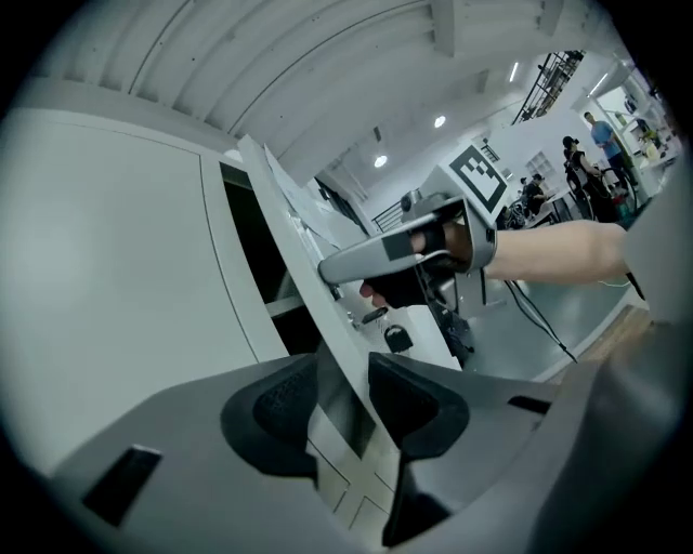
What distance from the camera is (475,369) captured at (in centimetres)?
128.3

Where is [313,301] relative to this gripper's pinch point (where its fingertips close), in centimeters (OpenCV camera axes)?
(-3.4, -3.1, 2.0)

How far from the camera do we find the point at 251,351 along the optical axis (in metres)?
0.117

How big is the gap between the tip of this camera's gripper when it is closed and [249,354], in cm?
8.6

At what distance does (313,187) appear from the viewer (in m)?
2.127

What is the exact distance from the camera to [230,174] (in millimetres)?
201

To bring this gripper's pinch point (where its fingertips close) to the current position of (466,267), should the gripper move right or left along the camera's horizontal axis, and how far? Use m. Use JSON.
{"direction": "right", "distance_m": 0.087}

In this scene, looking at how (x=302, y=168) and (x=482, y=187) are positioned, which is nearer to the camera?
(x=482, y=187)

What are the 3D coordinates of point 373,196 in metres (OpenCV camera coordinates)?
(1.078, -3.112, 6.107)

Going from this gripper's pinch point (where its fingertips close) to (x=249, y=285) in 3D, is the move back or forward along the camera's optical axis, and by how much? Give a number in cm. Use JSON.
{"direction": "forward", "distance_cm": 3.7}

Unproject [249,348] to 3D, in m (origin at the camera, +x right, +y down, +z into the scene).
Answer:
(-0.078, 0.061, 0.116)

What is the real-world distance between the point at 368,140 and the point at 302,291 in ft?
17.455

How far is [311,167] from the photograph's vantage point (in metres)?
1.241

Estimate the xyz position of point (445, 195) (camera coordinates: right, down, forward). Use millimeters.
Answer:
(83, -66, 116)

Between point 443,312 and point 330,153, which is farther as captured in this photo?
point 443,312

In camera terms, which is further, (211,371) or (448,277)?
(448,277)

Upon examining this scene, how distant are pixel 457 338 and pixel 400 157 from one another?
6136mm

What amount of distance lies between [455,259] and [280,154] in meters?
1.645

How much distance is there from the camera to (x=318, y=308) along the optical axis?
0.424 feet

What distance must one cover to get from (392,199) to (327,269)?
670.2 centimetres

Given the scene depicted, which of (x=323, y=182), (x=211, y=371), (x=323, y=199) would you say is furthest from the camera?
(x=323, y=182)

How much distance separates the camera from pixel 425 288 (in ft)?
0.514

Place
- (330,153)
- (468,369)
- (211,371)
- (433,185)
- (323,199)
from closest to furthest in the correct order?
1. (211,371)
2. (433,185)
3. (330,153)
4. (468,369)
5. (323,199)

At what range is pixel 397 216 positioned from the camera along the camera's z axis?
235.74 inches

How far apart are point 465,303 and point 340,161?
5003 mm

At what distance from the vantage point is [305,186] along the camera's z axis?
1.914m

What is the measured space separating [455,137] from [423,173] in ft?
6.790
